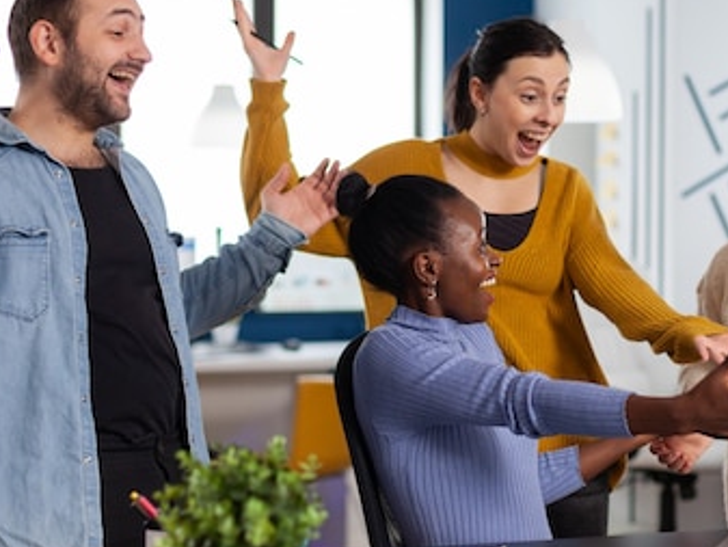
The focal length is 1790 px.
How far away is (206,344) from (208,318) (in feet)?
13.8

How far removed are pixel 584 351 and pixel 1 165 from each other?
1131mm

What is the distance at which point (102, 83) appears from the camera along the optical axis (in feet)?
8.54

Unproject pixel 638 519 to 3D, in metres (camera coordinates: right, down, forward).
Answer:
(1.04, 0.93, 6.75)

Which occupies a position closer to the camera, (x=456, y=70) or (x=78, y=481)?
(x=78, y=481)

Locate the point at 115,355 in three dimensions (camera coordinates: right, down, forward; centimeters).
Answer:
(-35, 12, 256)

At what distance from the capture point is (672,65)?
21.0 ft

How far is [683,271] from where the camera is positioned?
6.43 m

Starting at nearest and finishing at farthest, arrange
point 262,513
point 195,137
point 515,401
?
point 262,513, point 515,401, point 195,137

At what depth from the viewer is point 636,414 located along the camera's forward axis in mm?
2245

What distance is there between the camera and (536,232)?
10.3 ft

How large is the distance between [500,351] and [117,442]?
0.66 metres

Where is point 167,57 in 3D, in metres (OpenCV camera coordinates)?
(-0.79, -0.87, 7.30)

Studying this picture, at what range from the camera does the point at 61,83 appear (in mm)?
2612

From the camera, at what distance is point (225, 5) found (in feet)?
24.3

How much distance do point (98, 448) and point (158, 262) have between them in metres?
0.30

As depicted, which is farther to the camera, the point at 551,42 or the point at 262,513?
the point at 551,42

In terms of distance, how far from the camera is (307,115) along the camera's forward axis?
752 cm

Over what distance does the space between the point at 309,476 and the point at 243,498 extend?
0.08 metres

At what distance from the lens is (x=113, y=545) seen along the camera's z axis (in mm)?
2532

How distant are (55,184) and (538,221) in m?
0.94

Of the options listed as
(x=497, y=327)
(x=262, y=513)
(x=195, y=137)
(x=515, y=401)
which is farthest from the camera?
(x=195, y=137)
